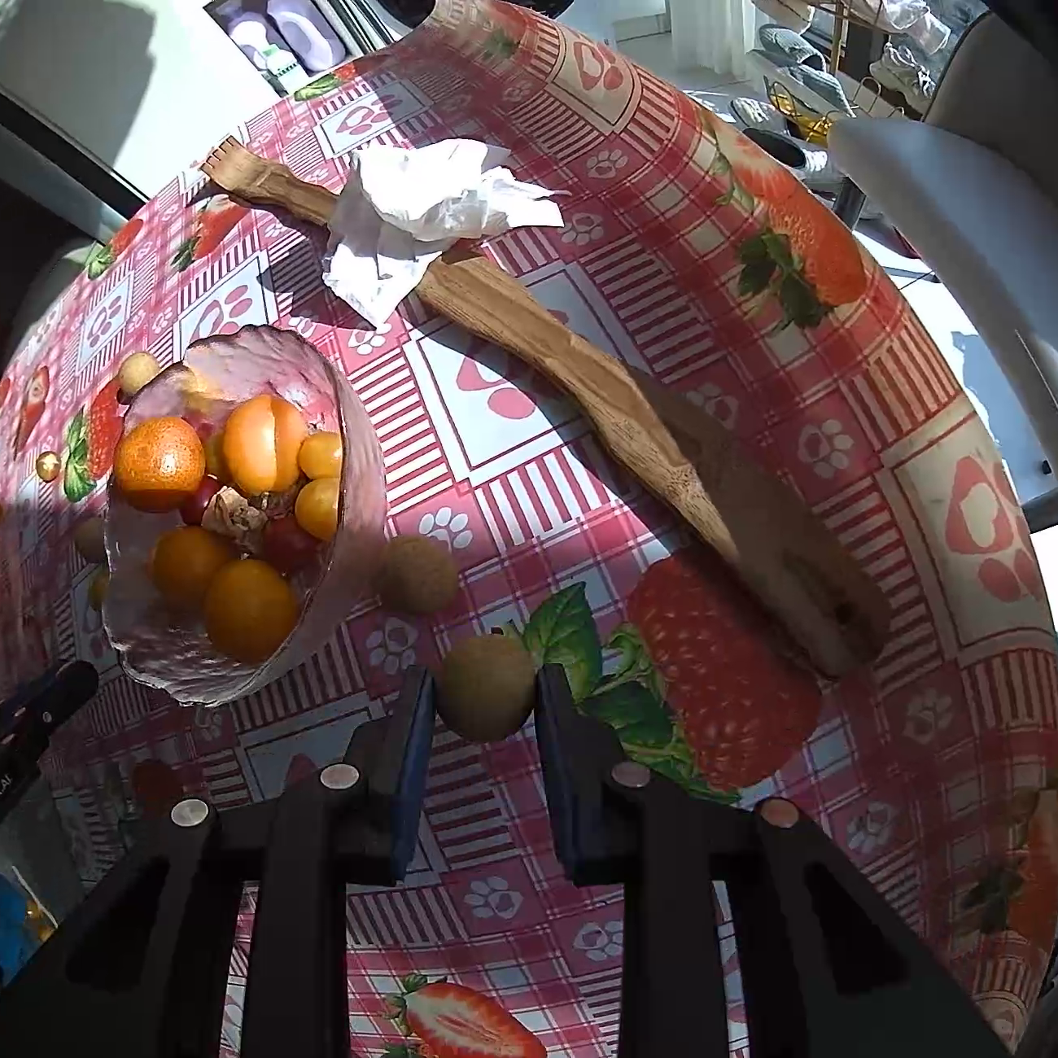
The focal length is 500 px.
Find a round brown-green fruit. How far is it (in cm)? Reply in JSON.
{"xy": [486, 697], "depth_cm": 11.4}
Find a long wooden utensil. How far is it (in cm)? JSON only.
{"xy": [575, 367], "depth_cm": 15.5}
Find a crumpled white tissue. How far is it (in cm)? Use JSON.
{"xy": [429, 216], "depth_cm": 15.5}
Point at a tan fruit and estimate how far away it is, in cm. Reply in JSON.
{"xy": [417, 574], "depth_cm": 15.9}
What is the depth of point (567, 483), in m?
0.159
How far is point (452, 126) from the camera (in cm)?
20.6
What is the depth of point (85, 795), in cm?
21.4
